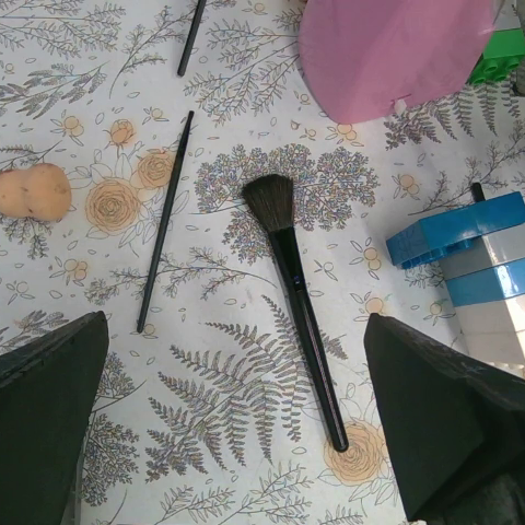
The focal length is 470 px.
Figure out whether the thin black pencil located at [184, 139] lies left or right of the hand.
Left.

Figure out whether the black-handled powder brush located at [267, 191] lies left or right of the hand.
Right.

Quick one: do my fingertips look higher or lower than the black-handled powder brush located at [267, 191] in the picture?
Lower.

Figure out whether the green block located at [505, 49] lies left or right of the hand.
Right.

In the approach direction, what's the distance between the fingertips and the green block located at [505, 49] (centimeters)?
24.2 cm.

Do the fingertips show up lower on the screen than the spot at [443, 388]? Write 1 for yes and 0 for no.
0.

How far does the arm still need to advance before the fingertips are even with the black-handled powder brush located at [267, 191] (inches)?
6.5 in.

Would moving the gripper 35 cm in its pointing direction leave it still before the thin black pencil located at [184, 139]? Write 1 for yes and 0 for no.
0

